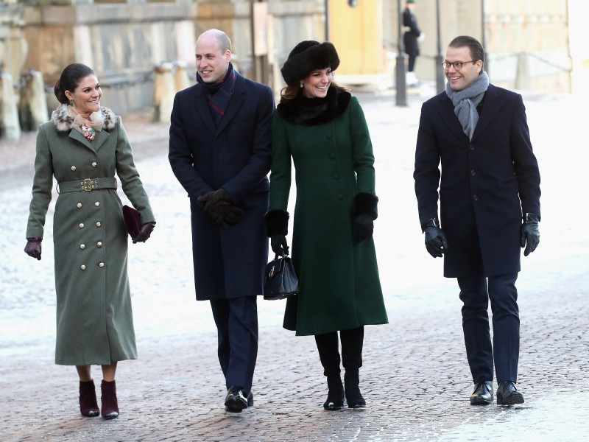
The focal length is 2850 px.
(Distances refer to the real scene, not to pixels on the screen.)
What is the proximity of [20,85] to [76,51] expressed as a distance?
5.52 meters

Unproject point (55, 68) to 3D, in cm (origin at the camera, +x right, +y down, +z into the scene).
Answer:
(-418, -266, 4975)

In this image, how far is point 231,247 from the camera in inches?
543

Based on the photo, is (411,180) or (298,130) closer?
(298,130)

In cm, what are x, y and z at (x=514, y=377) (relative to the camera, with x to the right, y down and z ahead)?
(100, 71, 1295)

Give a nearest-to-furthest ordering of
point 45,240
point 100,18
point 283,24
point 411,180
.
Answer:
point 45,240
point 411,180
point 100,18
point 283,24

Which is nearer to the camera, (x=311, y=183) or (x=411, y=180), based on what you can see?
(x=311, y=183)

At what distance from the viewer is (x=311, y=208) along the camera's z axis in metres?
13.4

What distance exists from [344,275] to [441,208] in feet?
1.89

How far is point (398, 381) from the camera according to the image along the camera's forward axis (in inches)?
587

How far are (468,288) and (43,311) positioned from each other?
30.7 ft

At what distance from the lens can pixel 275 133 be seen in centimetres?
1358

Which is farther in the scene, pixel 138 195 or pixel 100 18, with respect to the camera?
pixel 100 18

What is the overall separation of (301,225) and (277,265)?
393 mm

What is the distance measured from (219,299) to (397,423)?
1.96 m

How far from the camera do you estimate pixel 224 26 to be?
60250mm

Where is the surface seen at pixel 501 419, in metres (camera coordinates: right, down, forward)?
(0.88, 0.84, 12.07)

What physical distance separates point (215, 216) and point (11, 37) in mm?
33045

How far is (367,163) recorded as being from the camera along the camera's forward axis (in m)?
13.4

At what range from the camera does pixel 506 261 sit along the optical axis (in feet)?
43.0

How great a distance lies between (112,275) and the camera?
45.8ft

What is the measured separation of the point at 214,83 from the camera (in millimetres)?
13883

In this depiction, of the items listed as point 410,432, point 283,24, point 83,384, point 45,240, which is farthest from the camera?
point 283,24
